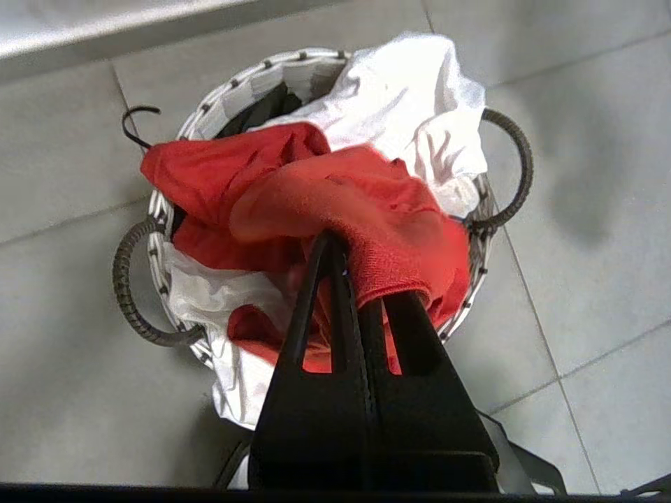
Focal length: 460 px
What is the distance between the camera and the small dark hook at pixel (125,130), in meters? 0.761m
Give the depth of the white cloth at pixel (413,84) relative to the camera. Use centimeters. 49.6cm
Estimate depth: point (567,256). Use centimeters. 98.4cm
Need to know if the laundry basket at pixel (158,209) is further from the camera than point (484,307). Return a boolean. false
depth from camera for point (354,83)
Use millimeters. 483mm
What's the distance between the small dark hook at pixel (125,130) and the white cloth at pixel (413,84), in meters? 0.515m
